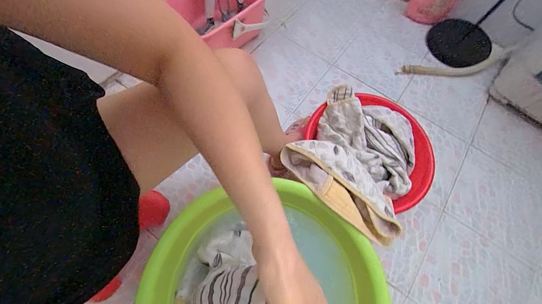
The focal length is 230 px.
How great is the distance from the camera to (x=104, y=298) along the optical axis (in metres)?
0.58

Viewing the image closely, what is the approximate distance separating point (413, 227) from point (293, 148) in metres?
0.47

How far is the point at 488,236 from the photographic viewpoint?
711 mm

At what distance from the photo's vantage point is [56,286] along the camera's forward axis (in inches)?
12.96

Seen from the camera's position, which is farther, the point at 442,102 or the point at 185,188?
the point at 442,102

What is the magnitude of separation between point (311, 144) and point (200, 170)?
353mm

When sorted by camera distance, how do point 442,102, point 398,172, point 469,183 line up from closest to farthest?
point 398,172 → point 469,183 → point 442,102

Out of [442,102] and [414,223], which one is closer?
[414,223]

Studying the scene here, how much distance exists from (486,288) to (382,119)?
0.56 metres

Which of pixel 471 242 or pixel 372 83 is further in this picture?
pixel 372 83

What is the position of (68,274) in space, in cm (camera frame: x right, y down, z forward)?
(-29.8, 18.2, 34.0)

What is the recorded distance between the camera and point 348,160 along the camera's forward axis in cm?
57.5

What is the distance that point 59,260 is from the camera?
33.5 cm

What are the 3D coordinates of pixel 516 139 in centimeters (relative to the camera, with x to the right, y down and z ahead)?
(91.6, -4.5, 86.1)

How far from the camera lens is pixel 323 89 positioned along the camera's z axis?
895 mm

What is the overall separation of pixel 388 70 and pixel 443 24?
1.076 feet

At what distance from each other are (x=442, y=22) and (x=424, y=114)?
0.44 meters

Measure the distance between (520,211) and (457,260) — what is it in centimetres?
30.8

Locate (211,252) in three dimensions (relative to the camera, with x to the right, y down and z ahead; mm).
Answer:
(-137, 230, 528)

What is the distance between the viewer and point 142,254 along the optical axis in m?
0.62

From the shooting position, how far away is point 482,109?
89.3 cm

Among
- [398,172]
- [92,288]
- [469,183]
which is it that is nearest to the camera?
[92,288]

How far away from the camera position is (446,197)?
75.2 cm
